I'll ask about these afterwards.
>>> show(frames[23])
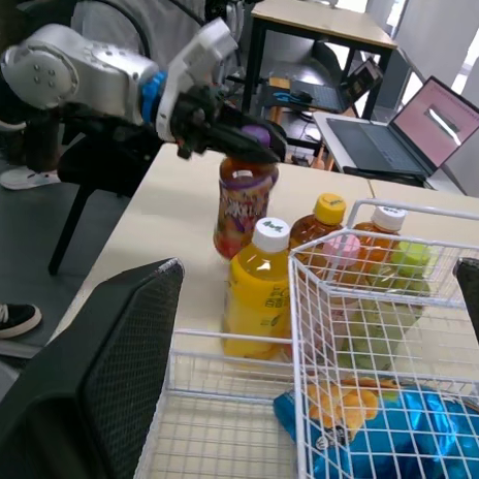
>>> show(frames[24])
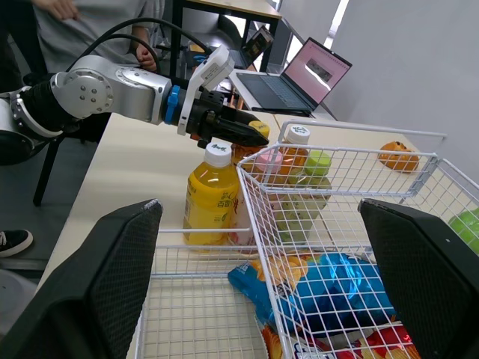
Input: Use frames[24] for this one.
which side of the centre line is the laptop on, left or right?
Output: right
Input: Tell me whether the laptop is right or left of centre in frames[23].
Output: right
